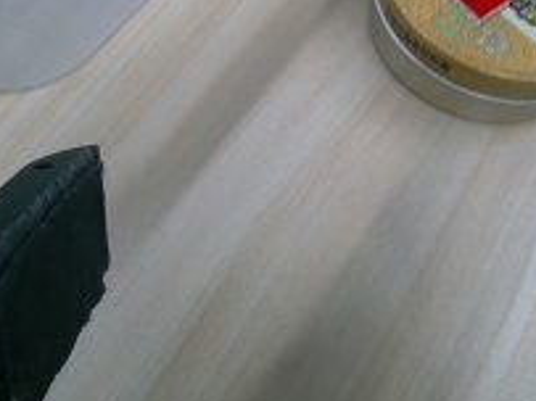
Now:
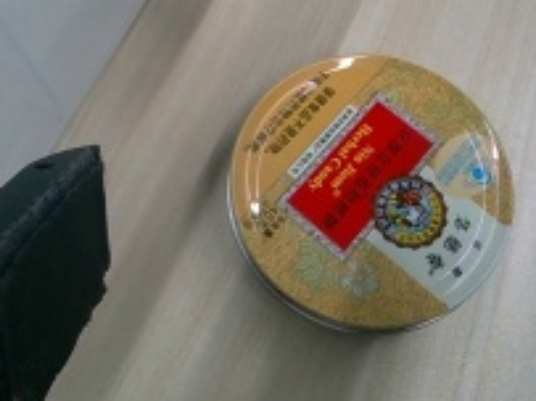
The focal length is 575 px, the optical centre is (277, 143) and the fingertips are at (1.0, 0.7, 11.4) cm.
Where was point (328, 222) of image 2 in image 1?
out of view
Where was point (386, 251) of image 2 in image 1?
[519, 26]
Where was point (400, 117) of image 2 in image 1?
out of view
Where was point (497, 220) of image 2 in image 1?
out of view
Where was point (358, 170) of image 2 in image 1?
out of view
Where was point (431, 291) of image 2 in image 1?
out of view
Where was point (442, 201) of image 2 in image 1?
out of view
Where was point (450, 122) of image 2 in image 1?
out of view
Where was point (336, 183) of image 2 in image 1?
out of view
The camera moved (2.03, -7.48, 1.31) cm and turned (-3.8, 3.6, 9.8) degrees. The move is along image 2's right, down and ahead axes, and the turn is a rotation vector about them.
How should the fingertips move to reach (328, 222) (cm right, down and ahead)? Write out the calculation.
Same point in image 1: out of view, so can't triangulate
Depth by eye ≈ 13.7 cm
Right of the camera = (x − centre x) × depth ÷ focal length = (328 − 277) × 13.7 ÷ 575 = 1.2 cm
Down from the camera = (y − centre y) × depth ÷ focal length = (222 − 143) × 13.7 ÷ 575 = 1.9 cm
From the fingertips = (right, down, depth) − fingertips = (1.2, 1.9, 13.7) − (1.0, 0.7, 11.4) = (0.2, 1.2, 2.3) cm
Would closing now pinch that exact spot? no
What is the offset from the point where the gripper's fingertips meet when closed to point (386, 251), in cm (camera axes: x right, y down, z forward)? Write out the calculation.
Same point in image 1: (519, 26)
Lens distortion: small
With the camera's turn undone = (519, 26) rotated by (3.8, -3.6, -9.8) degrees = (455, -47)
Disparity in y = -47 − 251 = -298 px
Pixels from centre = -47 − 143 = -190 px
Depth = (focal length × move down − pixels from centre × move ahead) ÷ disparity = (575 × (-7.48) − (-190) × 1.31) ÷ (-298) = (-4301 − (-248.9)) ÷ (-298) = -4052.1 ÷ (-298) = 13.6 cm
Right of the camera = (x − centre x) × depth ÷ focal length = (386 − 277) × 13.6 ÷ 575 = 2.6 cm
Down from the camera = (y − centre y) × depth ÷ focal length = (251 − 143) × 13.6 ÷ 575 = 2.6 cm
From the fingertips = (right, down, depth) − fingertips = (2.6, 2.6, 13.6) − (1.0, 0.7, 11.4) = (1.6, 1.9, 2.2) cm
Would closing now pinch that exact spot? no
